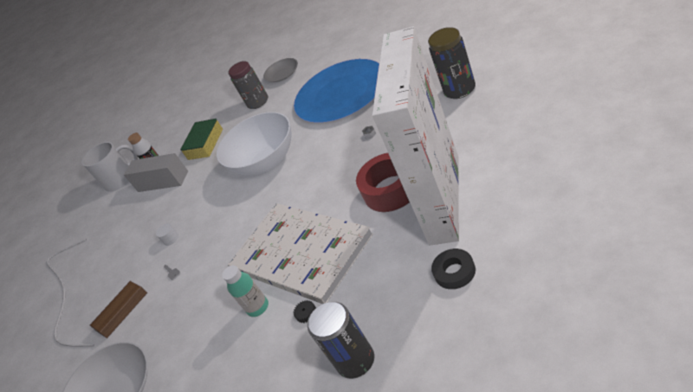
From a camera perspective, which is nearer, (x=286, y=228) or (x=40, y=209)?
(x=286, y=228)

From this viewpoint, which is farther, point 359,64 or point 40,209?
point 40,209

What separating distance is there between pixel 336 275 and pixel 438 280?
0.188 metres

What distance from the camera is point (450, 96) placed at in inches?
54.07

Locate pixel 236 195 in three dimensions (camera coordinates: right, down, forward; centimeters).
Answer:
(-24.5, -0.2, 142.8)

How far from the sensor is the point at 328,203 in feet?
4.248

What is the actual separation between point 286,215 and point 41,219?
2.547 feet

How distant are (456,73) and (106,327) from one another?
2.846 feet

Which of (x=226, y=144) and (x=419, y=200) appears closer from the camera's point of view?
(x=419, y=200)

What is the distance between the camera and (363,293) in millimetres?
1100

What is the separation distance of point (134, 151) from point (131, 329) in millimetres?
505

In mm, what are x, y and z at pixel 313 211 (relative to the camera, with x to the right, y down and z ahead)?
(-68, 32, 1296)

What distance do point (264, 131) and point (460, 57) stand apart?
490 millimetres

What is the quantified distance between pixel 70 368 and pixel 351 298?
1.911 ft

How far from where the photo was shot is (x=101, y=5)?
2.692 metres

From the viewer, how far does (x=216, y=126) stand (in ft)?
5.292

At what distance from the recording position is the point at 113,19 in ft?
8.264

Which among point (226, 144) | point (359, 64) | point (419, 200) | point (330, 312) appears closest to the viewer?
point (330, 312)

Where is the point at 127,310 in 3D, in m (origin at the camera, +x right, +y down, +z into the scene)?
(-0.438, 0.229, 1.279)

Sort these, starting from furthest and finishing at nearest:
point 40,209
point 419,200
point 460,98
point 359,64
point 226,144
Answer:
point 40,209
point 359,64
point 226,144
point 460,98
point 419,200

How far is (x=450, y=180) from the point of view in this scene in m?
1.128

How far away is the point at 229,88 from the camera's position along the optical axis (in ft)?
5.843

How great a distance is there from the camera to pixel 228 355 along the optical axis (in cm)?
111.6
